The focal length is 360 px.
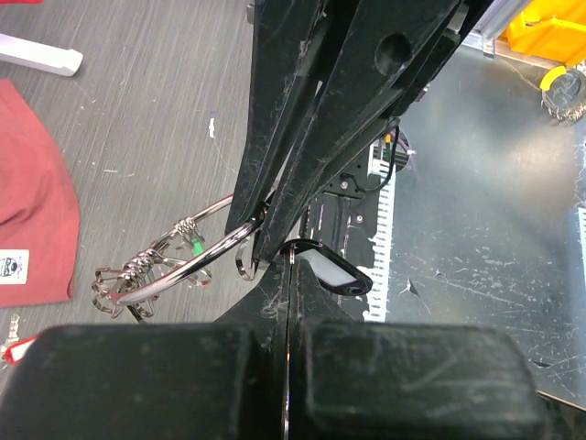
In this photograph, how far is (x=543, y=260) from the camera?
0.566m

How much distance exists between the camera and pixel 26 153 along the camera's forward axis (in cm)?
43.6

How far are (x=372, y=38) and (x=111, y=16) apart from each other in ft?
1.990

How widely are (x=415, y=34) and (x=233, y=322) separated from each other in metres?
0.077

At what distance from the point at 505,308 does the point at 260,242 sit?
537 millimetres

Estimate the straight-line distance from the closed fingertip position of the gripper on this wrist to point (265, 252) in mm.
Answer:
27

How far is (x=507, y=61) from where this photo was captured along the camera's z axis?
67.3 cm

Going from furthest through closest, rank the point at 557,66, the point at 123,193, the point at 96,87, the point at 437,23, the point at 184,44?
1. the point at 557,66
2. the point at 184,44
3. the point at 96,87
4. the point at 123,193
5. the point at 437,23

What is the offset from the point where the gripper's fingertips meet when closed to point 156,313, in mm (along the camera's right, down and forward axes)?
(-167, 97, 290)

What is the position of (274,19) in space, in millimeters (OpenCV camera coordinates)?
(-5, -51, 90)

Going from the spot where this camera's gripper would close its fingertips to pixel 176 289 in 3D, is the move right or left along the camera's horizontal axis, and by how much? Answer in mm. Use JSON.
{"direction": "left", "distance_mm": 145}

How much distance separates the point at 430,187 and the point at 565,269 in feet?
0.841

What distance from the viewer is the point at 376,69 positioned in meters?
0.089

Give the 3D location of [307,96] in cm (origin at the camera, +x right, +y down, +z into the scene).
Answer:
(0.4, -3.7, 10.7)

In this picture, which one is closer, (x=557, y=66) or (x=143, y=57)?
(x=143, y=57)

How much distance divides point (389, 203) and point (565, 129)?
15.74 inches

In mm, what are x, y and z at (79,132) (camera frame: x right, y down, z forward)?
(-291, -121, 484)

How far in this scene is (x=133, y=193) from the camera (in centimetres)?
47.5

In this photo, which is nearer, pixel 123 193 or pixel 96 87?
pixel 123 193

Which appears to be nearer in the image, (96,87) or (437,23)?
(437,23)

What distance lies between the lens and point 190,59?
548mm

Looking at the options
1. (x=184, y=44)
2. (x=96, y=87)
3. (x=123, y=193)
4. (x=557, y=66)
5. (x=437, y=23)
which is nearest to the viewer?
(x=437, y=23)

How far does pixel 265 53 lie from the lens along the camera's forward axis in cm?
9.5

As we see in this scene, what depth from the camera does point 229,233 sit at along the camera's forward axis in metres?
0.123

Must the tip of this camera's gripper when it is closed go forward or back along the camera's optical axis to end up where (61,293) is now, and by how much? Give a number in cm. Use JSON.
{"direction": "forward", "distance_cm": 26.7}

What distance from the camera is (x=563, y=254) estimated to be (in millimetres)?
577

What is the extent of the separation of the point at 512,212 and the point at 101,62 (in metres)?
0.676
